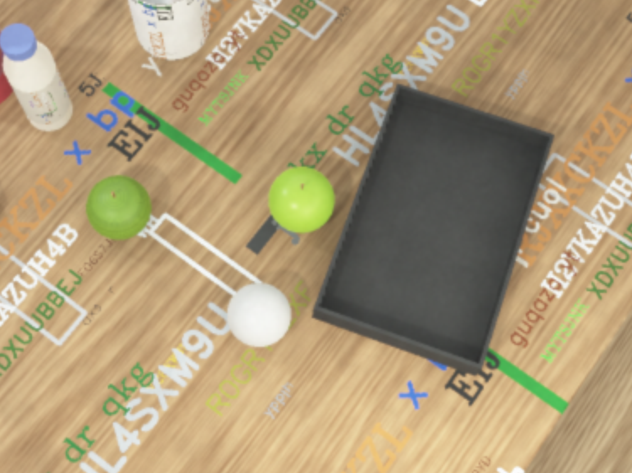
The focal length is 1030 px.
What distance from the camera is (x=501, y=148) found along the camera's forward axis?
1.00m

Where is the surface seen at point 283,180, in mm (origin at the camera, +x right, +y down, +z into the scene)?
(-29, -50, 930)

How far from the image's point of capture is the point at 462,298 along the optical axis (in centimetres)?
95.0

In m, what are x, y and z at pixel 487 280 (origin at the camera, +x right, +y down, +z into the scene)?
(0.159, 0.040, 0.957)

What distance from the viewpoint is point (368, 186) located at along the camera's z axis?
3.228ft

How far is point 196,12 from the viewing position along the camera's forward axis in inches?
37.93

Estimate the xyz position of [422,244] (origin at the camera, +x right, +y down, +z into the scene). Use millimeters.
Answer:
(99, 8, 966)

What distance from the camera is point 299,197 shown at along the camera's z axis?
0.92 metres

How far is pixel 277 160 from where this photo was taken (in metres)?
0.99

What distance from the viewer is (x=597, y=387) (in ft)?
5.16

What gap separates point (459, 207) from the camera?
0.98m

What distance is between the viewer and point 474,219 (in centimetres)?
97.7
